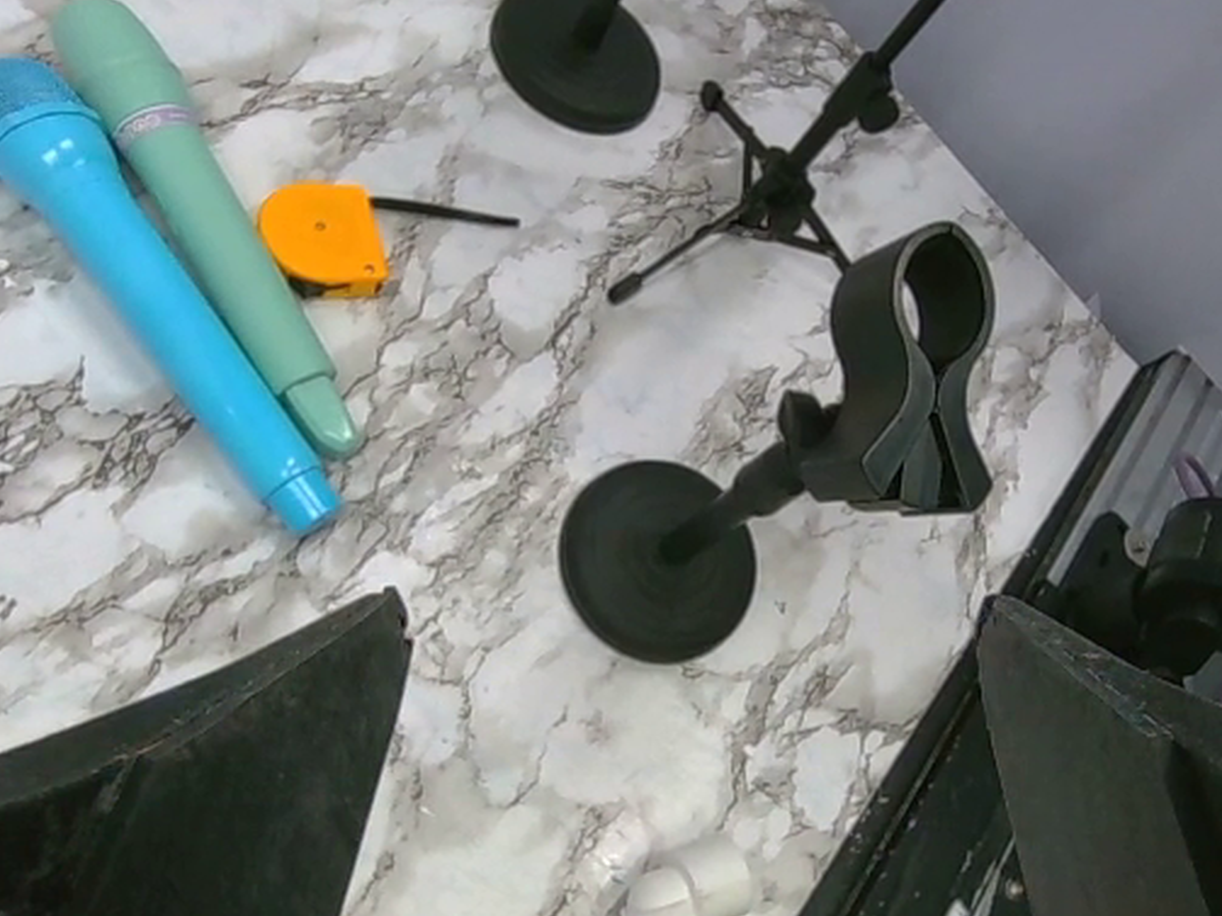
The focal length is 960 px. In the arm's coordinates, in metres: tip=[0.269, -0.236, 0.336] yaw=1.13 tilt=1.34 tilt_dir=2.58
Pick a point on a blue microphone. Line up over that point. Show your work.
Blue microphone: pixel (40, 139)
Where the gripper would land: (381, 827)
Error right in the image ≈ -0.184 m
Error up in the image ≈ 0.259 m
Image right, in the arm's axes = (cos(yaw), sin(yaw)) = (cos(1.13), sin(1.13)) = (0.427, 0.904)
Image up, in the arm's axes = (-sin(yaw), cos(yaw)) = (-0.904, 0.427)
Move = error right × image right + error up × image up = -0.184 × (0.427, 0.904) + 0.259 × (-0.904, 0.427) = (-0.313, -0.056) m
New position = tip + move = (0.269, -0.236) + (-0.313, -0.056) = (-0.044, -0.292) m
Distance to move = √((-0.313)² + (-0.056)²) = 0.318 m
Lined up before moving (within 0.02 m)? 0.318 ≥ 0.02, so no
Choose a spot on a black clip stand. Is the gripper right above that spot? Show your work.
Black clip stand: pixel (657, 540)
Where the gripper would land: (381, 827)
Error right in the image ≈ 0.114 m
Error up in the image ≈ 0.147 m
Image right, in the arm's axes = (cos(yaw), sin(yaw)) = (cos(1.13), sin(1.13)) = (0.427, 0.904)
Image up, in the arm's axes = (-sin(yaw), cos(yaw)) = (-0.904, 0.427)
Move = error right × image right + error up × image up = 0.114 × (0.427, 0.904) + 0.147 × (-0.904, 0.427) = (-0.084, 0.166) m
New position = tip + move = (0.269, -0.236) + (-0.084, 0.166) = (0.185, -0.070) m
Distance to move = √((-0.084)² + 0.166²) = 0.186 m
Lined up (within 0.02 m)? 0.186 ≥ 0.02, so no
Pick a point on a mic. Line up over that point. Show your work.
Mic: pixel (117, 64)
Where the gripper would land: (381, 827)
Error right in the image ≈ -0.169 m
Error up in the image ≈ 0.311 m
Image right, in the arm's axes = (cos(yaw), sin(yaw)) = (cos(1.13), sin(1.13)) = (0.427, 0.904)
Image up, in the arm's axes = (-sin(yaw), cos(yaw)) = (-0.904, 0.427)
Move = error right × image right + error up × image up = -0.169 × (0.427, 0.904) + 0.311 × (-0.904, 0.427) = (-0.353, -0.020) m
New position = tip + move = (0.269, -0.236) + (-0.353, -0.020) = (-0.084, -0.256) m
Distance to move = √((-0.353)² + (-0.020)²) = 0.354 m
Lined up before moving (within 0.02 m)? 0.354 ≥ 0.02, so no
